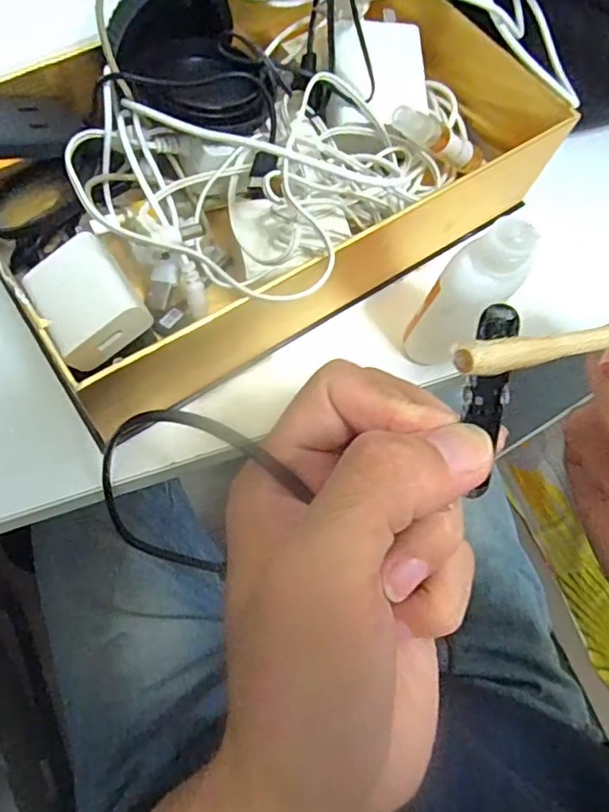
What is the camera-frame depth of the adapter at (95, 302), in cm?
24.4
